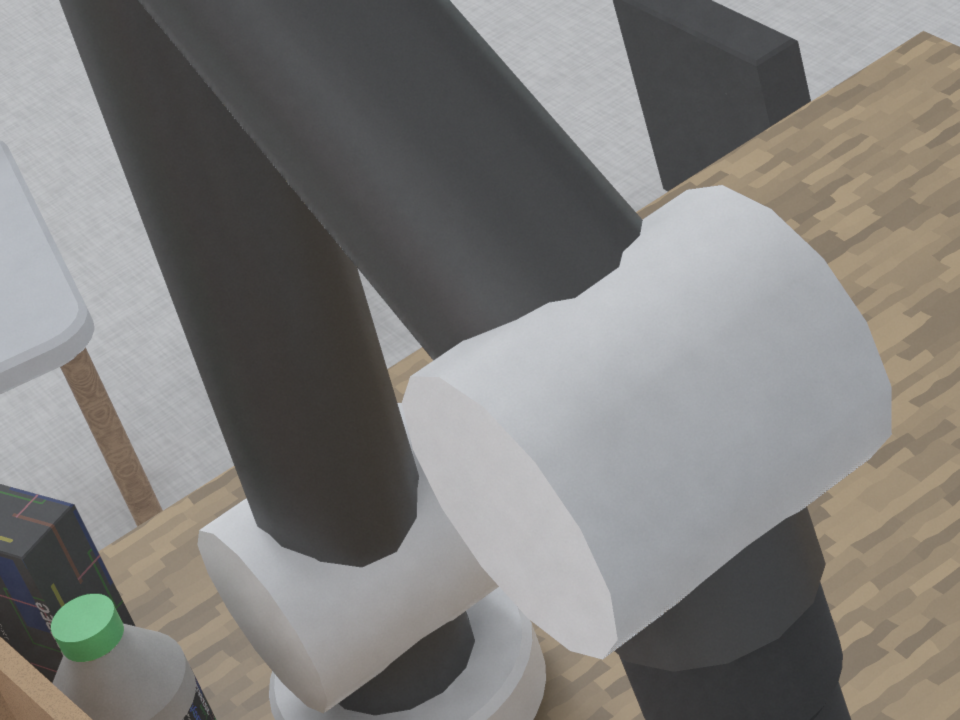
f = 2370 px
**Question:** Please tell me the depth of the spot at (174, 710) as seen from the camera. Roughly is fine.
**Answer:** 1080 millimeters.

**Question:** What's the as-the-crow-flies distance from the spot at (318, 652) to the spot at (78, 575)? Roughly is fine.
**Answer:** 134 millimeters.

**Question:** Looking at this photo, what's the depth of the spot at (128, 673)? Roughly is fine.
**Answer:** 1071 millimeters.

**Question:** How far off is the spot at (318, 652) from whoever took this picture? Roughly is fine.
**Answer:** 1056 millimeters.

**Question:** Camera-to-spot at (78, 575) range? Roughly is fine.
**Answer:** 1116 millimeters.

